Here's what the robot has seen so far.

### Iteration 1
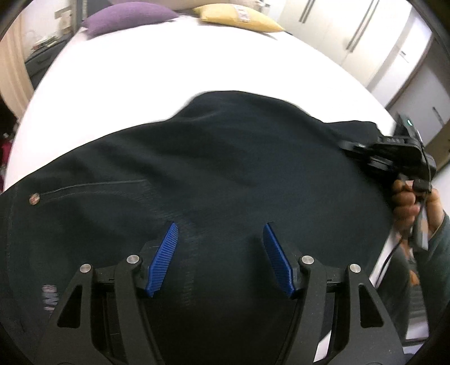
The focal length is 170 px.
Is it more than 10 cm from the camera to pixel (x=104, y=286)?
no
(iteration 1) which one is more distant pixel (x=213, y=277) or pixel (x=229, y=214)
pixel (x=229, y=214)

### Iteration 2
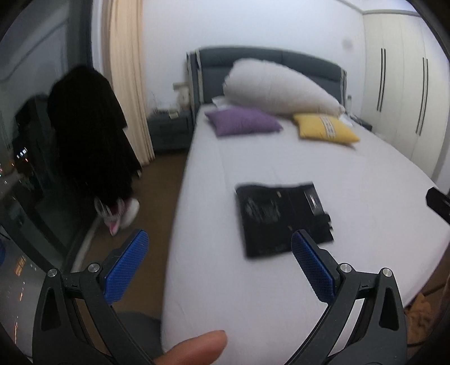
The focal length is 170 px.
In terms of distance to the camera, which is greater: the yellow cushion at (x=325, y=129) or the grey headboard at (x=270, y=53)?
grey headboard
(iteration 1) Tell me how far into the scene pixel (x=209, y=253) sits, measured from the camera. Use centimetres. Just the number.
11.6
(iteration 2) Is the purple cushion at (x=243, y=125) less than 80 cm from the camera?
no
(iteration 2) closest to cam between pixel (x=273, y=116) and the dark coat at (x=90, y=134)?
dark coat at (x=90, y=134)
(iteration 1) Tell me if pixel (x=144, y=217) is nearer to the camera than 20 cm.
yes
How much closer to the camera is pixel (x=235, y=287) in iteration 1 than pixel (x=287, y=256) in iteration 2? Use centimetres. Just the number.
26.7
